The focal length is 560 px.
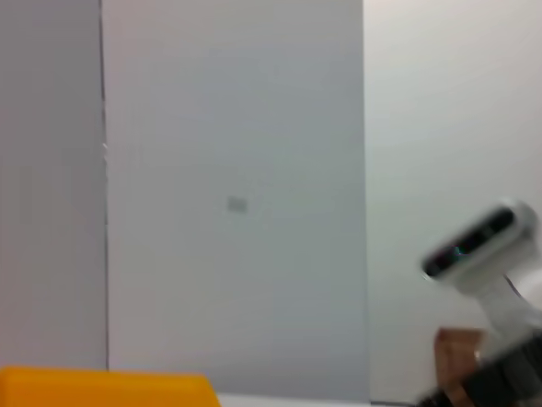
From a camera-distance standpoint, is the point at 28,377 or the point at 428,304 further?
the point at 428,304

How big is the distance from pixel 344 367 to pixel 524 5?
1.572m

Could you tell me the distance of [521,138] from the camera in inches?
75.78

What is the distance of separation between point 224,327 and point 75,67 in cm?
43.7

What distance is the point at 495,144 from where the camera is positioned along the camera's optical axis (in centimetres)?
193.1

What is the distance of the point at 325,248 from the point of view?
2.848 feet

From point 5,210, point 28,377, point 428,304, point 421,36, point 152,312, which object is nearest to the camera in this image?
point 28,377

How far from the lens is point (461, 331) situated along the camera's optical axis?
2.608 meters

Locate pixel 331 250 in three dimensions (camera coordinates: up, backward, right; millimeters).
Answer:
(-74, -868, 94)

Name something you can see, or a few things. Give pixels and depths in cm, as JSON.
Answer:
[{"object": "yellow bin", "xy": [94, 398], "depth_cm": 46.5}]

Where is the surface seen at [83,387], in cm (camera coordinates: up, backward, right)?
(-15.4, -46.7, -15.7)

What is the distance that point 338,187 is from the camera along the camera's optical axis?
2.852 ft

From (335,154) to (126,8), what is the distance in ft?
1.271

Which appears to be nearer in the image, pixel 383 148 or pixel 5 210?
pixel 5 210

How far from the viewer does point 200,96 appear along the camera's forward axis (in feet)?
2.831

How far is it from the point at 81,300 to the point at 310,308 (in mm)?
338

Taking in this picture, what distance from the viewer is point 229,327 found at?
0.861 metres

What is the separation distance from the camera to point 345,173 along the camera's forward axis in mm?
870
